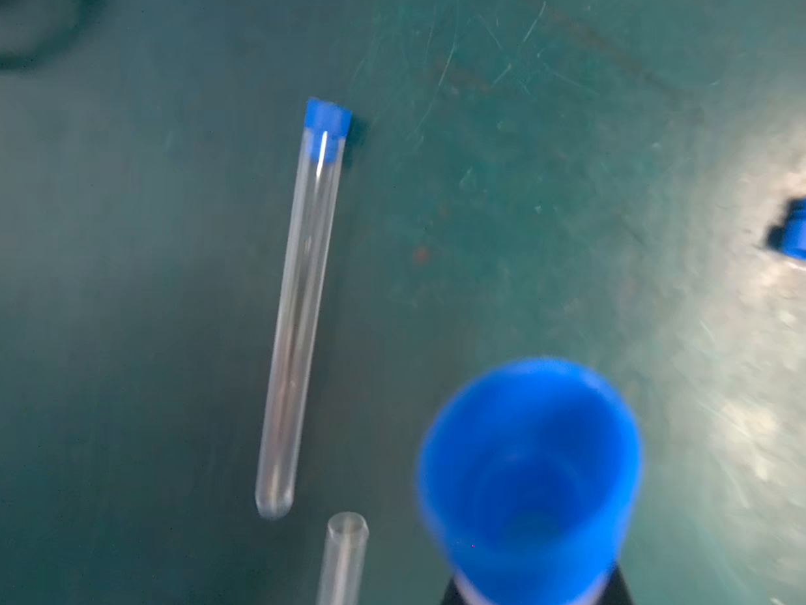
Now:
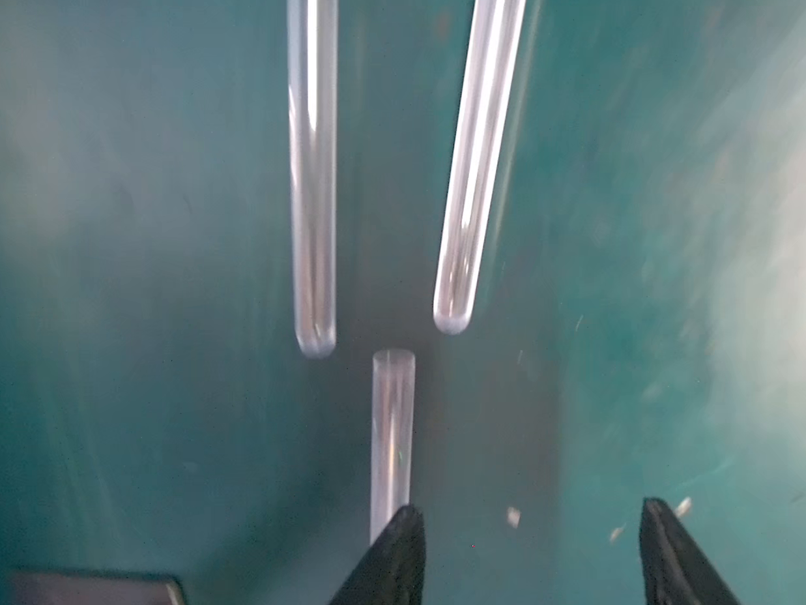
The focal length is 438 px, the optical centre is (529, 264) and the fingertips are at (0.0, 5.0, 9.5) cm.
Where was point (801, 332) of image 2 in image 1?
[681, 522]
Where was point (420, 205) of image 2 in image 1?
[384, 401]
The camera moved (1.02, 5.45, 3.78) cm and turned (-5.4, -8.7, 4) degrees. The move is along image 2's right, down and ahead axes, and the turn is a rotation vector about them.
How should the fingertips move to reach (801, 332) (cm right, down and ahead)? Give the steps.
Same point in image 1: (681, 522)
Lens distortion: small, but non-square pixels can throw off triangulation
Depth by eye ≈ 12.8 cm
Right of the camera ≈ 7.9 cm
Down from the camera ≈ 1.8 cm
Offset = (right, down, depth) - fingertips = (7.9, 1.8, 12.8) - (0.0, 5.0, 9.5) = (7.9, -3.2, 3.3) cm
Between the fingers? no
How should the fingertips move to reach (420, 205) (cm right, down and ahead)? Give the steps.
Same point in image 1: (384, 401)
Lens distortion: small, but non-square pixels can throw off triangulation
Depth by eye ≈ 15.2 cm
Right of the camera = (x - centre x) · depth / focal length = (420 - 529) · 15.2 / 438 = -3.8 cm
Down from the camera = (y - centre y) · depth / focal length = (205 - 264) · 15.2 / 438 = -2.0 cm
Offset = (right, down, depth) - fingertips = (-3.8, -2.0, 15.2) - (0.0, 5.0, 9.5) = (-3.8, -7.0, 5.7) cm
Between the fingers? no
